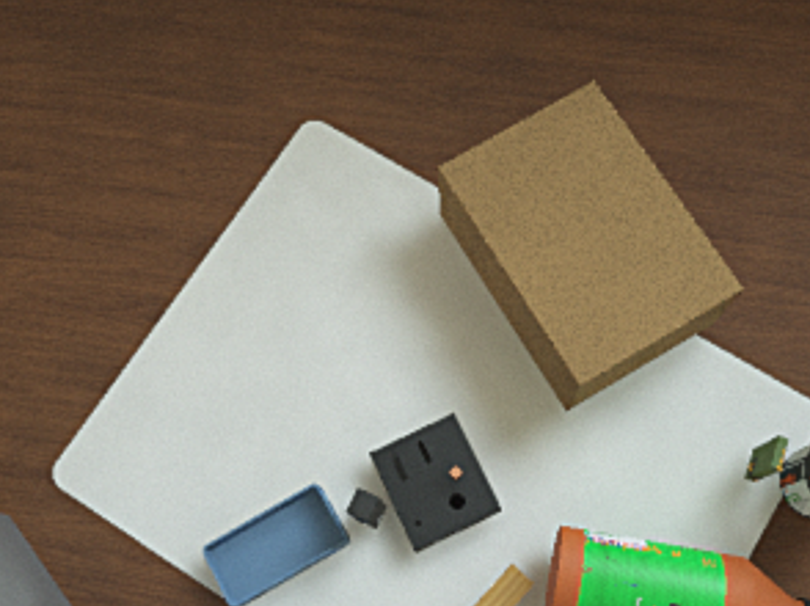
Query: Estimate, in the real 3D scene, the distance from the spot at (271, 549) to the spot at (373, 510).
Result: roughly 9.9 centimeters
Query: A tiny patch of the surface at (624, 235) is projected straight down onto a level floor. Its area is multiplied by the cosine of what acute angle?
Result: roughly 0°
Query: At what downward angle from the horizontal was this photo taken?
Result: roughly 71°
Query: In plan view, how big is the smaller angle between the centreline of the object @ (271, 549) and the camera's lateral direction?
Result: roughly 29°
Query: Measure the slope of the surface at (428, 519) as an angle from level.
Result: roughly 1°
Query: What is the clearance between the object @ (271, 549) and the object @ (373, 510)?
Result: roughly 1.0 centimeters
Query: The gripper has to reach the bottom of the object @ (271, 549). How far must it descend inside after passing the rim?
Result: roughly 1.9 centimeters
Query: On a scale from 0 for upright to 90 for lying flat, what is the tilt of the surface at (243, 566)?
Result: roughly 90°
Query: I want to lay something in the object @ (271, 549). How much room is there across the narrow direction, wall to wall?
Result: roughly 4.4 centimeters
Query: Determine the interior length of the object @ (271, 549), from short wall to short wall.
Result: roughly 8.8 centimeters
